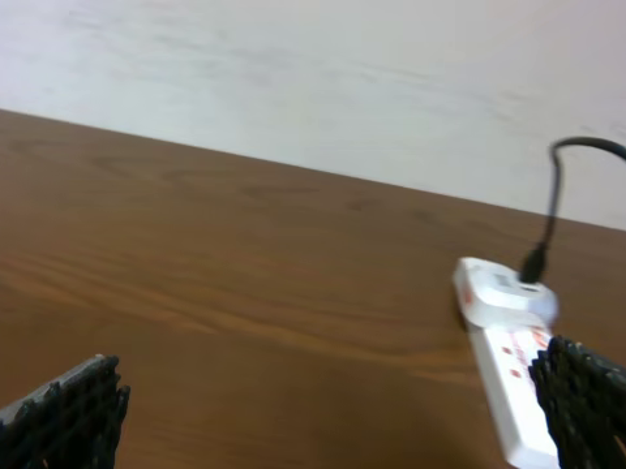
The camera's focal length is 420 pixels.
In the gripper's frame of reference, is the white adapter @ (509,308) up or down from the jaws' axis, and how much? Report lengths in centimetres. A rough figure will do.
Down by 11 cm
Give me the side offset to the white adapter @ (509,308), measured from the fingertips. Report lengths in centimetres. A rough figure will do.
Right by 15 cm
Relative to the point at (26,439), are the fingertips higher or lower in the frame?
Higher
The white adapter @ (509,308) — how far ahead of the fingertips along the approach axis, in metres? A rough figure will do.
0.20 m
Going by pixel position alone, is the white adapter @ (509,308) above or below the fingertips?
Above
